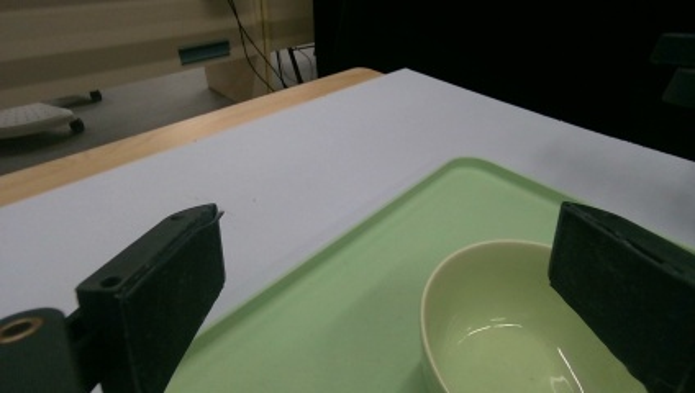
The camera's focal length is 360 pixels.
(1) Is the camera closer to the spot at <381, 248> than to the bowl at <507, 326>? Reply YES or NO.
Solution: NO
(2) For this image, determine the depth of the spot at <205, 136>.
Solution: ~17.3 in
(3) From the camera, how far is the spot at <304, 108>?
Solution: ~18.8 in
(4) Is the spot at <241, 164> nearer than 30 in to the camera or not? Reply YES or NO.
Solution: YES
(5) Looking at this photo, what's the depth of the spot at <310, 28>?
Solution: ~62.4 in
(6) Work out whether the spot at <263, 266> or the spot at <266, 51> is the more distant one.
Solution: the spot at <266, 51>
